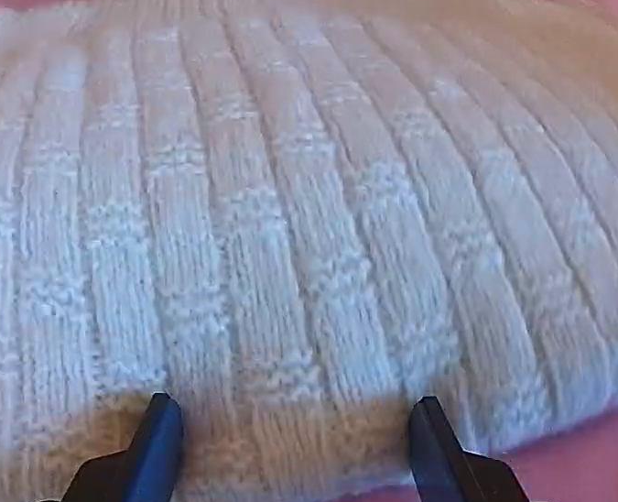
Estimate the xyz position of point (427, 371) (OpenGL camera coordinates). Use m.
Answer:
(0.028, -0.028, -0.129)

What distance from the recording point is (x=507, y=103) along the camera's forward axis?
0.195 meters

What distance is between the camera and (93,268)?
5.36 inches

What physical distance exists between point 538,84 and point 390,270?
125mm

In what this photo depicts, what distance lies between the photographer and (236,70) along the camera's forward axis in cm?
19.5

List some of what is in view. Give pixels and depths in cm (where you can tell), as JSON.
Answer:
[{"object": "white knitted sweater", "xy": [151, 231], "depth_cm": 14.4}, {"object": "pink blanket", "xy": [580, 496]}]

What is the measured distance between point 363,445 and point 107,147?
11.5 centimetres

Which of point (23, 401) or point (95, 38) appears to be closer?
point (23, 401)

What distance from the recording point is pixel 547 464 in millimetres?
141

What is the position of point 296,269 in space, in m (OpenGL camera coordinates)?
(-0.003, -0.005, -0.140)

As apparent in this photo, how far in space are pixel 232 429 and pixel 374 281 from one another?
5.0cm

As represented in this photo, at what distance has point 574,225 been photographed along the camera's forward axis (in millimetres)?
158

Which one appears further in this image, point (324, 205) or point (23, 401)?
point (324, 205)

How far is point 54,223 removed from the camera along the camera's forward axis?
144mm

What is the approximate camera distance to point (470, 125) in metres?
0.181

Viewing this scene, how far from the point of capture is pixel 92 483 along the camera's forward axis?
8.4cm

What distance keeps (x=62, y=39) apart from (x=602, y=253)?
0.743ft
